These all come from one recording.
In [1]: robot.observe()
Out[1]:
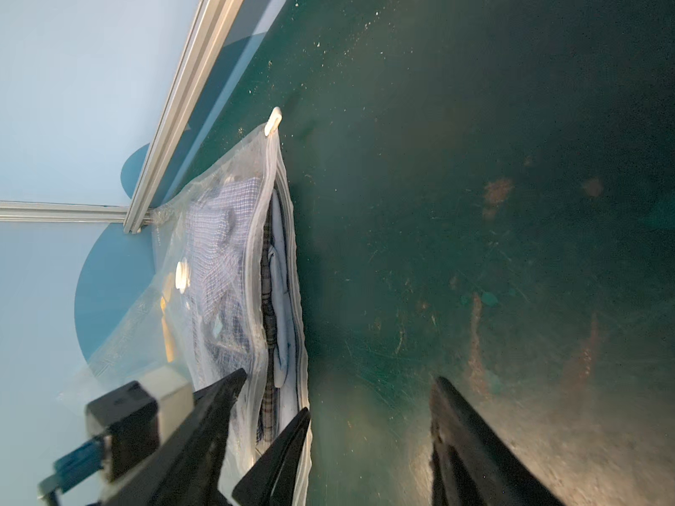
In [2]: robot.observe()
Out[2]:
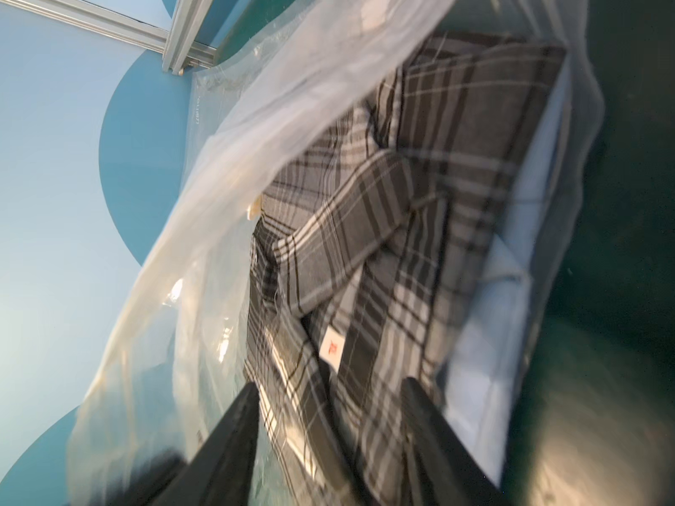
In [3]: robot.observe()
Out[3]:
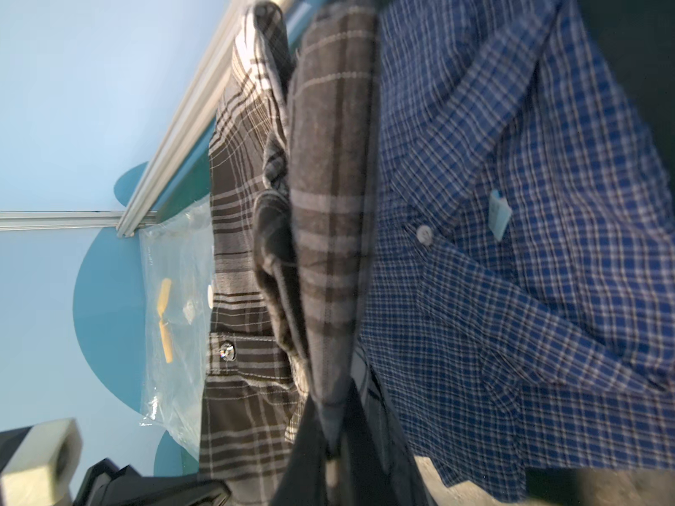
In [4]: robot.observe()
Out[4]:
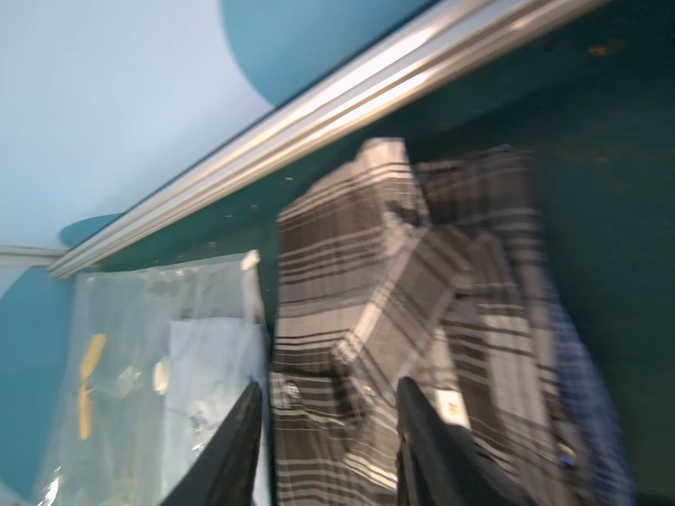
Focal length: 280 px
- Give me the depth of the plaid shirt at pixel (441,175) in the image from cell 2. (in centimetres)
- 12 cm.
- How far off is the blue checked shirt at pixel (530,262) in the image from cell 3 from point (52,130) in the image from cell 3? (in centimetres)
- 61 cm.
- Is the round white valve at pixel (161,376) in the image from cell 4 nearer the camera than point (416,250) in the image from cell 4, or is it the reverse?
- Point (416,250) in the image from cell 4.
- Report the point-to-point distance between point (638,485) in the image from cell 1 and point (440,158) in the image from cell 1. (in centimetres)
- 18 cm.
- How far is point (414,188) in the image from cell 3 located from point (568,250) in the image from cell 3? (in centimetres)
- 9 cm.
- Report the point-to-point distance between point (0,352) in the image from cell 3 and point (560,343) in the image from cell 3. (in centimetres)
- 98 cm.
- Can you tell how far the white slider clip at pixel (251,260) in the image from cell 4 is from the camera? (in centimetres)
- 37 cm.
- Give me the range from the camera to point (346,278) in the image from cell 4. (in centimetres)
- 24 cm.
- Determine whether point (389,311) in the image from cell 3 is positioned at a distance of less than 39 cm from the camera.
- Yes.
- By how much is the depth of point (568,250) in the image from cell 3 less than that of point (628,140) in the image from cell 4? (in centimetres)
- 4 cm.
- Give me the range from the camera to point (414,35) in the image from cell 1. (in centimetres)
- 21 cm.
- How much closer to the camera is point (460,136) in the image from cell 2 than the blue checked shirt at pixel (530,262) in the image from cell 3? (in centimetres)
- 5 cm.
